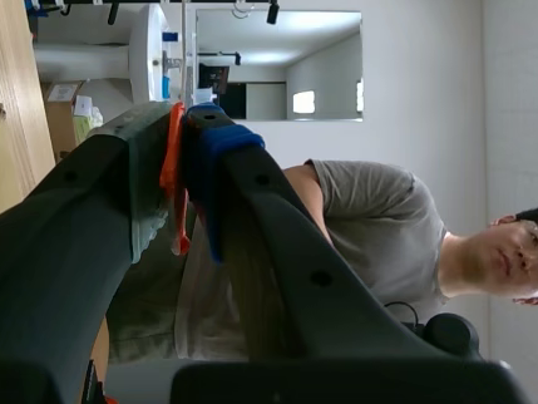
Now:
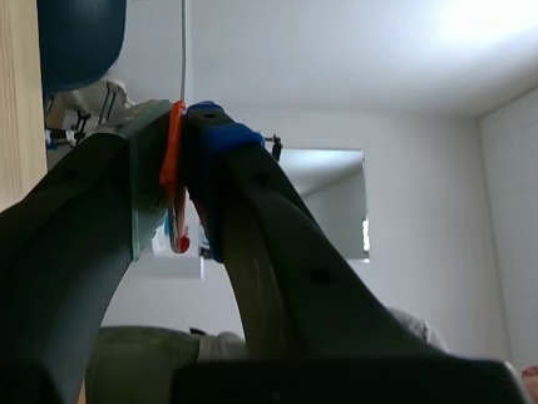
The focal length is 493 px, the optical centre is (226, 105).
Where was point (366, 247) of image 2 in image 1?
[360, 108]
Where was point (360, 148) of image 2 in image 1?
[358, 10]
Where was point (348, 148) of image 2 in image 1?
[345, 10]
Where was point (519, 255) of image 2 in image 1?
[507, 113]
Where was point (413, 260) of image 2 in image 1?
[404, 119]
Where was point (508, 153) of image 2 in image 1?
[508, 13]
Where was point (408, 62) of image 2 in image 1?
out of view
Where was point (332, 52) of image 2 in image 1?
out of view
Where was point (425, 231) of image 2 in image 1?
[418, 92]
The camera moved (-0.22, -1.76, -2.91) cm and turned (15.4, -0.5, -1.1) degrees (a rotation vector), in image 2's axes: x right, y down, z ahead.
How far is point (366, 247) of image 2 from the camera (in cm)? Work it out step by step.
Match in image 1: (360, 108)
Lens distortion: small
With the camera's turn undone = (360, 108) rotated by (-15.4, 0.5, 1.1) degrees = (369, 247)
Parallax in x = 369 − 366 = 3 px, too small to triangulate
Estimated depth ≈ 245.1 cm
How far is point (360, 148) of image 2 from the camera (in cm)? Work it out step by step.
Match in image 1: (358, 10)
Lens distortion: small
With the camera's turn undone = (358, 10) rotated by (-15.4, 0.5, 1.1) degrees = (361, 146)
Parallax in y = 146 − 148 = -2 px, too small to triangulate
Estimated depth ≈ 258.1 cm
